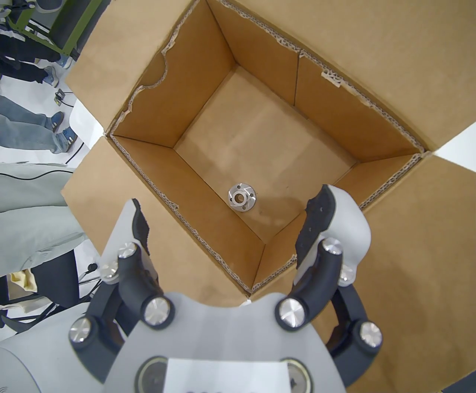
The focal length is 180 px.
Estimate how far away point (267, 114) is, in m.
0.32
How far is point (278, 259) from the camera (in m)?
0.23
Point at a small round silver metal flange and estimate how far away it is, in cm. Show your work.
Location: (240, 197)
Opposite edges: (242, 183), (242, 212)
Size in the image = 212 - 183 = 29 px
True size ≈ 5.7 cm
Distance = focal length · true size / size in the image = 180 · 5.7 / 29 = 35.4 cm
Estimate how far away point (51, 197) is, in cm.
63.2
